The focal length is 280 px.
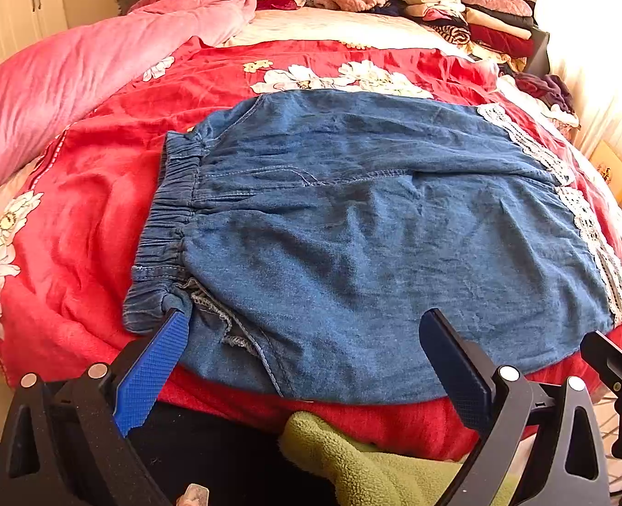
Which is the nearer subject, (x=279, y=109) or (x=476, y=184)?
(x=476, y=184)

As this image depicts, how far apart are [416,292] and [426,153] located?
0.462 ft

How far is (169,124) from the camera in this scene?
298mm

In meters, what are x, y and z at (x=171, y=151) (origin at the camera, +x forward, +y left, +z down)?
(0.240, 0.135, -0.097)

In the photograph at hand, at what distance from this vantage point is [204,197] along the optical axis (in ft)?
0.66

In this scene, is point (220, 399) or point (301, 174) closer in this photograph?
point (220, 399)

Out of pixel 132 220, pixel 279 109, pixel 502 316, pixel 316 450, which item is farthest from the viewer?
pixel 279 109

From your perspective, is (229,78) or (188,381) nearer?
(188,381)

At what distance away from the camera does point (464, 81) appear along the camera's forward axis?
1.517ft

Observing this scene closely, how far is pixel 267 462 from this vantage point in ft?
0.43

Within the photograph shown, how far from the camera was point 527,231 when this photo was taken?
0.22 m

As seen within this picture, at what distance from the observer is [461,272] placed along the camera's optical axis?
0.19 m

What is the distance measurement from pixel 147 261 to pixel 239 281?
0.07m

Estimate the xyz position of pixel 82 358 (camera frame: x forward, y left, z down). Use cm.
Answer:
(13.1, 14.8, 7.3)

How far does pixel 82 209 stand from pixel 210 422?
232 millimetres

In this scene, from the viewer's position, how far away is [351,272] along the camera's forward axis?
181 millimetres

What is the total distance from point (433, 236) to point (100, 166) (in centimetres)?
35.6

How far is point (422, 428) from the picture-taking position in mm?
152

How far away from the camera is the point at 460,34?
1103 millimetres

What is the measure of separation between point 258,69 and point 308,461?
454 mm

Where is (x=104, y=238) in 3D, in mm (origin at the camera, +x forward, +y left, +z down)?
(189, 169, -9)

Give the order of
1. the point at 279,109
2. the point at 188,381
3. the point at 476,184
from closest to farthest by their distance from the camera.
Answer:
the point at 188,381 → the point at 476,184 → the point at 279,109

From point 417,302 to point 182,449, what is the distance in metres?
0.17
